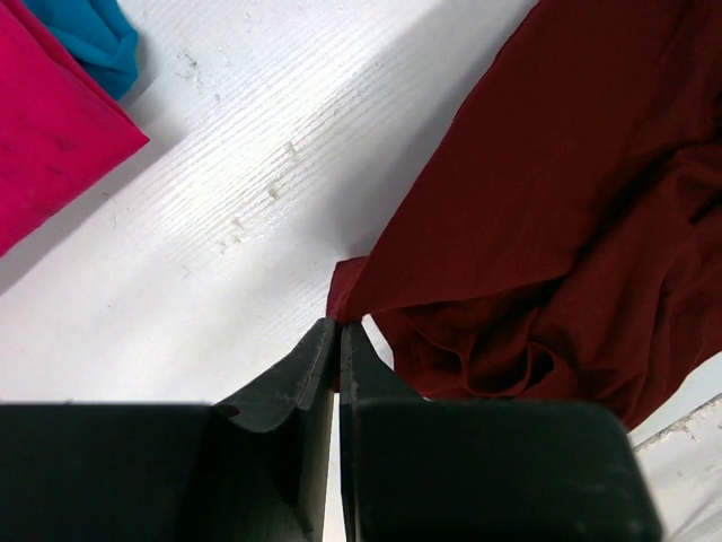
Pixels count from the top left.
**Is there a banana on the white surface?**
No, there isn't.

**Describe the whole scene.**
A dark gripper reaches in from the bottom of the view, with its tips at the edge of a crumpled maroon cloth. The cloth lies on a scuffed white surface and fills much of the right side. Pieces of bright pink and blue fabric are in the upper left corner.

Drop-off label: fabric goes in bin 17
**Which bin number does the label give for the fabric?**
Bin 17

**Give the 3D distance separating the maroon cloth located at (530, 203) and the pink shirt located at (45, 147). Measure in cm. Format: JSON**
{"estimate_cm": 25.6}

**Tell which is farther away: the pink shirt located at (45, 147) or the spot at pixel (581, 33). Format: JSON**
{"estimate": "spot at pixel (581, 33)"}

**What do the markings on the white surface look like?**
It has fine, roughly parallel lines with some small scuffed or chipped spots.

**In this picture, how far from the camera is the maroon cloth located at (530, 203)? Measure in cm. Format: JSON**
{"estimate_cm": 26.2}

